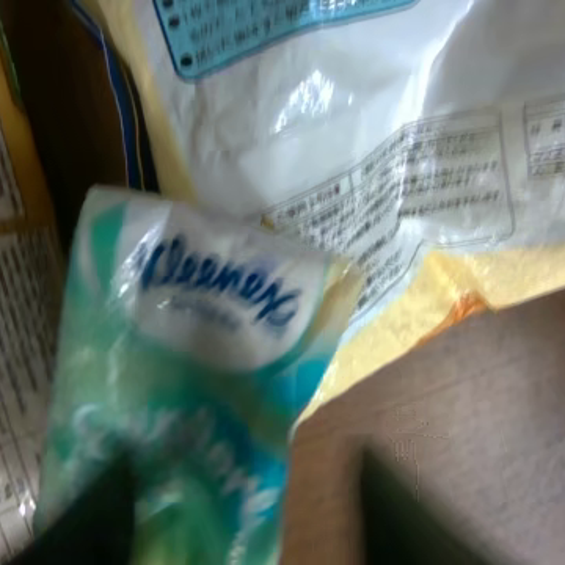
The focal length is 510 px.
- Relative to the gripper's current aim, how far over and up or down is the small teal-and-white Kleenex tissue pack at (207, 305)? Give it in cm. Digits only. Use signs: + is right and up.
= [-0.7, +2.6]
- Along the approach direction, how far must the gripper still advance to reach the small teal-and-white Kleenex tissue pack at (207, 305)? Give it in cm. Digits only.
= 1.4
